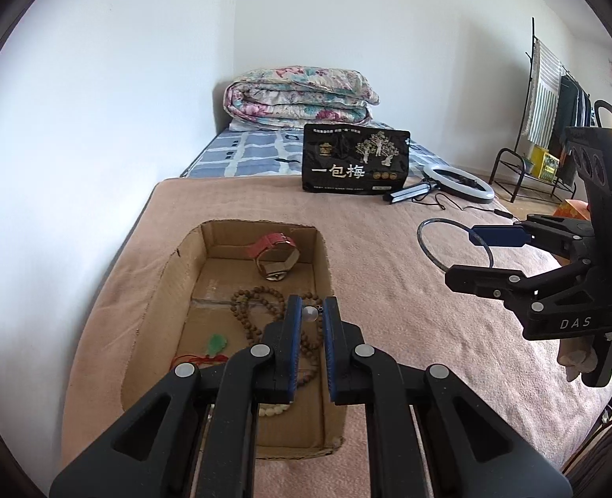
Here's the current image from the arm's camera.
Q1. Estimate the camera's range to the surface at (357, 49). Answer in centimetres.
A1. about 115.8 cm

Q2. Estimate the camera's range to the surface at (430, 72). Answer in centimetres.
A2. about 125.8 cm

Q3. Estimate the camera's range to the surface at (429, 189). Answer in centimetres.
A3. about 55.5 cm

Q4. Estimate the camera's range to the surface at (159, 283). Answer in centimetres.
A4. about 21.8 cm

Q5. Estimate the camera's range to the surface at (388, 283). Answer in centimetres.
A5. about 32.4 cm

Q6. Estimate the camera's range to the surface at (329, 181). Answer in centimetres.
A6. about 50.6 cm

